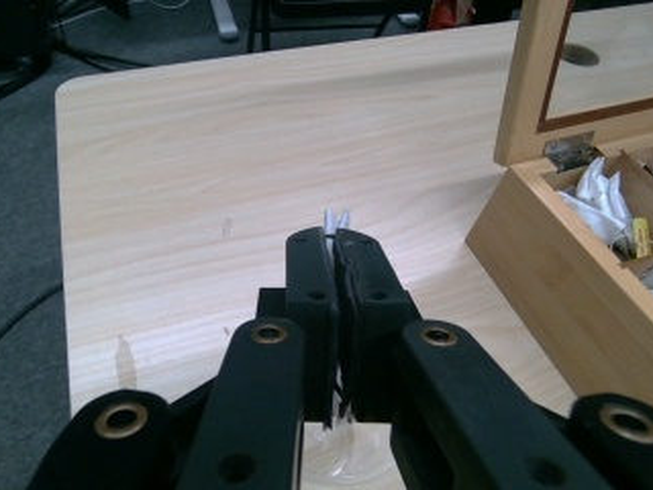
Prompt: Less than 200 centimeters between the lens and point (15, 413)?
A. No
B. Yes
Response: B

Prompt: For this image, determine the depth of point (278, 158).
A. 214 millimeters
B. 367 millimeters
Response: B

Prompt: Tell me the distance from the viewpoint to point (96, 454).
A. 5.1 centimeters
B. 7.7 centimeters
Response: A

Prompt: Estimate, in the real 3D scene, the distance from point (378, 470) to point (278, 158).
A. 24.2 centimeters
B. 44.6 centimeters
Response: A

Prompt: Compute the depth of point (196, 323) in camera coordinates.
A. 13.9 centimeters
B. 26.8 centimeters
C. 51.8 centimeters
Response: B

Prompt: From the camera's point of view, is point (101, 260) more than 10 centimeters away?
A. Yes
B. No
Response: A

